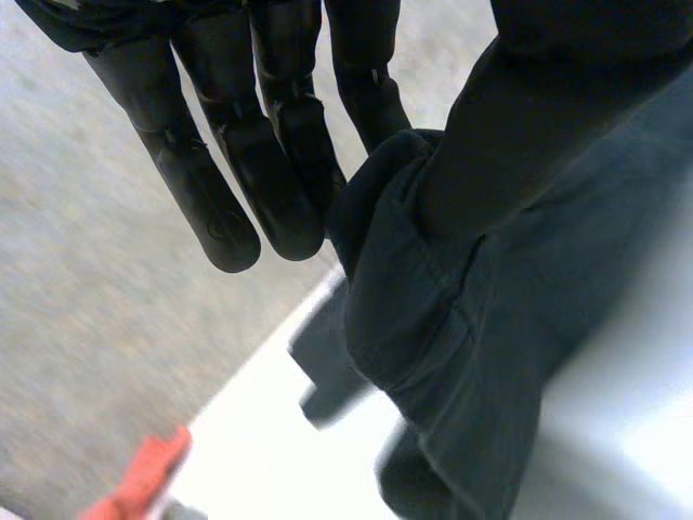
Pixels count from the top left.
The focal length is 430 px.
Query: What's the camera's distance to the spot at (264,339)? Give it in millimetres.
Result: ~695 mm
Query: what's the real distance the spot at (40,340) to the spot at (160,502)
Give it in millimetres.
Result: ~278 mm
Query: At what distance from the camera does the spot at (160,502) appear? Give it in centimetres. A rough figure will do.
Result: ~52 cm
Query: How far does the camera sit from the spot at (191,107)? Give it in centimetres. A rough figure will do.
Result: ~63 cm
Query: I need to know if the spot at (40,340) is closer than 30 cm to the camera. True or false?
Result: false
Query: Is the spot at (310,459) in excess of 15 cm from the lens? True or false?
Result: true
